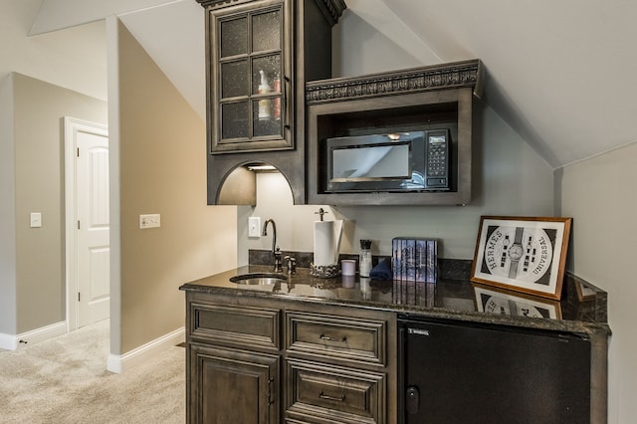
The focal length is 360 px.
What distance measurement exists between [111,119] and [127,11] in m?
0.82

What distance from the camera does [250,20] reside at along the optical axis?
1916mm

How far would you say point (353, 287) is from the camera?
1.77m

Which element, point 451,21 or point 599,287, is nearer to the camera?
point 599,287

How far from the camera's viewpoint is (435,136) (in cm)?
165

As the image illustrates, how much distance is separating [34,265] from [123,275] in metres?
1.29

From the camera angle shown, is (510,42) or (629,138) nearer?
(629,138)

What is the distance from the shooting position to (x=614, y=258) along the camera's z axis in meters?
1.13

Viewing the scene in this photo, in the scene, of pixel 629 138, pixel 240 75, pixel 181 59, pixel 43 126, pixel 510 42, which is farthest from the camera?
pixel 43 126

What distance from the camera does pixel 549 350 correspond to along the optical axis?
49.2 inches

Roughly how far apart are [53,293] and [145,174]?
1.71 meters

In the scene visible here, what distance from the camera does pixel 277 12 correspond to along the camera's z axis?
186 centimetres

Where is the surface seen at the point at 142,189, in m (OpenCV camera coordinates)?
(-1.41, -0.18, 2.89)

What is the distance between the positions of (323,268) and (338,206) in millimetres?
408

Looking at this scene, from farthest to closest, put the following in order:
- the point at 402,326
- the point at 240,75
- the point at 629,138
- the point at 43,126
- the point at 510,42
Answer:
1. the point at 43,126
2. the point at 240,75
3. the point at 402,326
4. the point at 510,42
5. the point at 629,138

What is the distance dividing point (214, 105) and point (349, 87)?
0.76 metres

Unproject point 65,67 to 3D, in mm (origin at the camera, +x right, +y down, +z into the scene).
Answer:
(-2352, -1344, 3346)

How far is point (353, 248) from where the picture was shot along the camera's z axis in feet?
7.11

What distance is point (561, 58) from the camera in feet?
3.20

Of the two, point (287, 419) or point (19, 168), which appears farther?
point (19, 168)

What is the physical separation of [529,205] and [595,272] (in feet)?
2.10

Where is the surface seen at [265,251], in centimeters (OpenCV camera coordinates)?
(-35, 26, 238)

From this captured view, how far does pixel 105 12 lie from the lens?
9.15 feet
